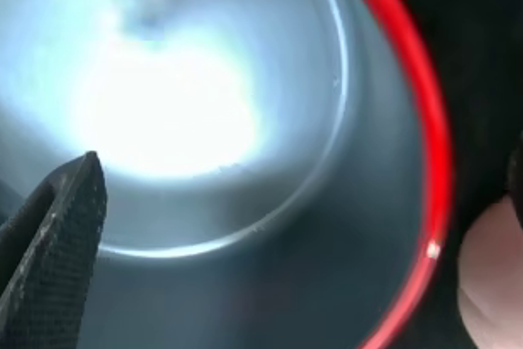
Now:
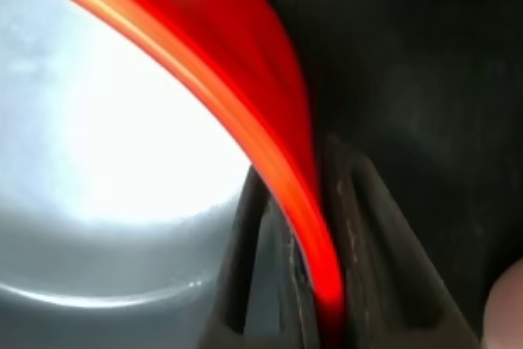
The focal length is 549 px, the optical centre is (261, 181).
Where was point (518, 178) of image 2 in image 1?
[481, 126]
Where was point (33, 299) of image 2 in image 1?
hidden
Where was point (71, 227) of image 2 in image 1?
hidden
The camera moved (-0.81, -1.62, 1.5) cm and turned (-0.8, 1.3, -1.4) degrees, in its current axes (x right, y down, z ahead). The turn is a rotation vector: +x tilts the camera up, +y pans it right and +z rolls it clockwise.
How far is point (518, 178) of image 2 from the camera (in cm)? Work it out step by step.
Match in image 1: (481, 126)
Lens distortion: small
Without the rotation = (481, 126) rotated by (0.8, -1.3, 1.4) degrees = (468, 124)
Disparity in y = 124 − 178 = -54 px
Pixels from centre = 124 − 181 = -57 px
Depth = (focal length × move down − pixels from centre × move ahead) ÷ disparity = (549 × (-1.62) − (-57) × 1.5) ÷ (-54) = (-889.38 − (-85.5)) ÷ (-54) = -803.88 ÷ (-54) = 14.9 cm
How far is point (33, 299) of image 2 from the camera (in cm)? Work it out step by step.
Match in image 1: hidden, so can't triangulate
Depth ≈ 17.3 cm
